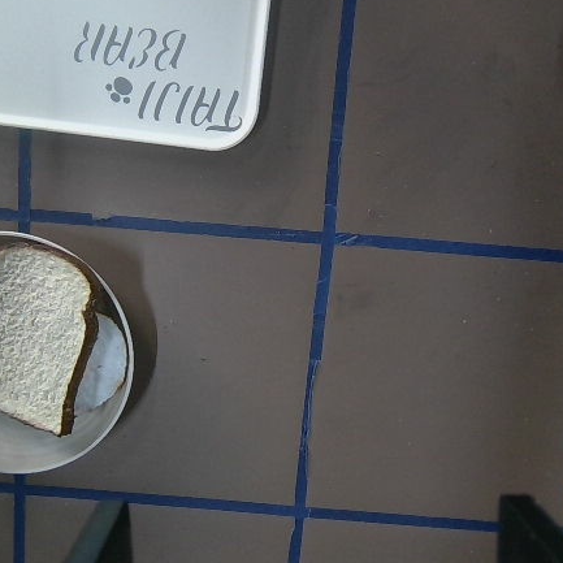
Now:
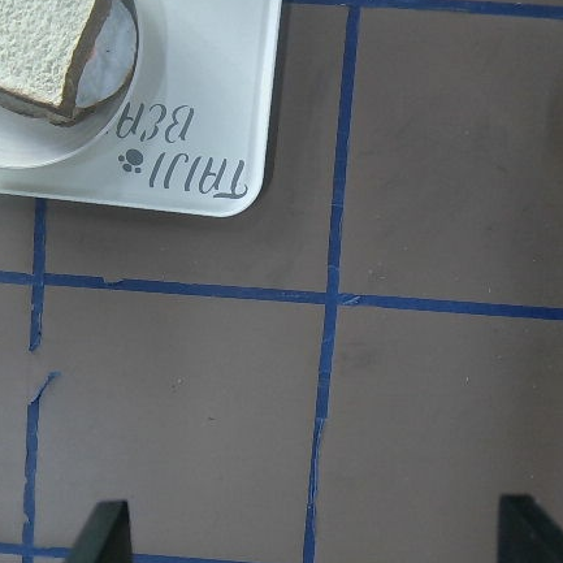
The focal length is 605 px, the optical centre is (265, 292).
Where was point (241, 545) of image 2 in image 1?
[233, 484]
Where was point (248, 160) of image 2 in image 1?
[243, 91]
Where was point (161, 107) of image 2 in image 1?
[151, 32]
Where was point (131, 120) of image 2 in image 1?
[119, 45]
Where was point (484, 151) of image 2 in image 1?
[490, 84]
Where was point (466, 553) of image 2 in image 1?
[457, 493]
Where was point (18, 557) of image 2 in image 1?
[11, 495]
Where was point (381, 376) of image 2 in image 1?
[377, 318]
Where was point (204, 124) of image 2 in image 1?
[197, 51]
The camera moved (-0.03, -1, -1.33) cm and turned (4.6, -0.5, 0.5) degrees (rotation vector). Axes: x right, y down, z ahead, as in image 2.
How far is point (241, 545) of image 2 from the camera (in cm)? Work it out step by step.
In image 1: (233, 484)
Lens distortion: small
With the camera's turn undone = (233, 484) rotated by (-4.6, 0.5, -0.5) degrees = (239, 539)
Shift in y = 539 - 545 = -6 px, too small to triangulate
Depth ≈ 52.0 cm
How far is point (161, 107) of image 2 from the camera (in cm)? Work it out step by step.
In image 1: (151, 32)
Lens distortion: small
With the camera's turn undone = (151, 32) rotated by (-4.6, 0.5, -0.5) degrees = (158, 89)
Shift in y = 89 - 107 = -18 px
Pixels from centre = 89 - 292 = -203 px
Depth = (focal length × move down - pixels from centre × move ahead) / shift = (605 × (-1) - (-203) × (-1.33)) / (-18) = (-605 - 269.99) / (-18) = -874.99 / (-18) = 48.6 cm
